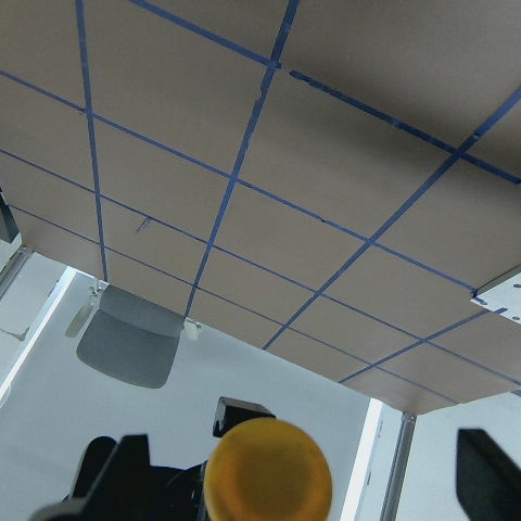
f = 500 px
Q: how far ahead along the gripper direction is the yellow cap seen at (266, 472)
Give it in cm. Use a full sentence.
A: For the fingertips to be even with the yellow cap seen at (266, 472), the arm must advance 3.2cm.
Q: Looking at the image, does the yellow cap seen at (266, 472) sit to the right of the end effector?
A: no
